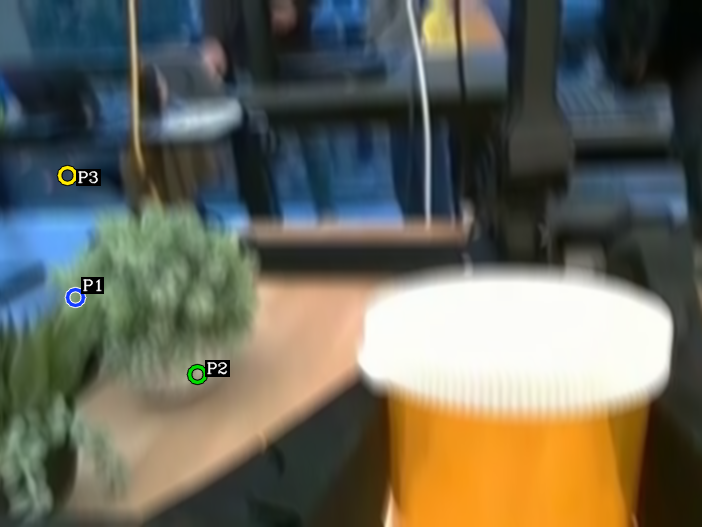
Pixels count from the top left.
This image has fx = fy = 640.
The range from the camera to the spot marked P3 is 139.5 in.
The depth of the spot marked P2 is 19.7 in.
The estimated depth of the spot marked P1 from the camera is 17.7 in.
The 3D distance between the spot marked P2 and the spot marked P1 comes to 4.1 in.
